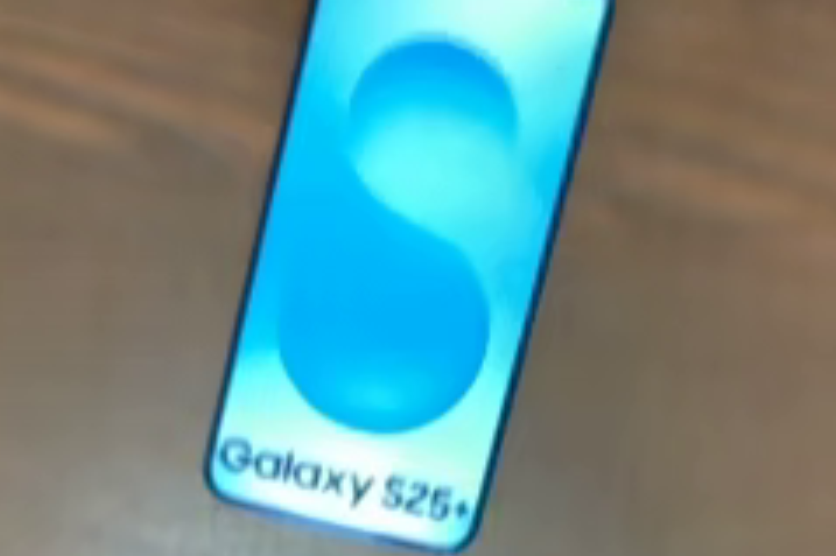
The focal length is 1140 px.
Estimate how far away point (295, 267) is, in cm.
29.5
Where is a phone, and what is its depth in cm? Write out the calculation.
Pixel: (456, 29)
Opposite edges: (270, 192), (549, 260)
Size in the image = √((549 − 270)² + (260 − 192)²) = 287 px
Actual size ≈ 7.4 cm
Depth = focal length × actual size ÷ size in the image = 1140 × 7.4 ÷ 287 = 29.4 cm
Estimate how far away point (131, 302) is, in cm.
30.3
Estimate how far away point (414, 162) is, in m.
0.29
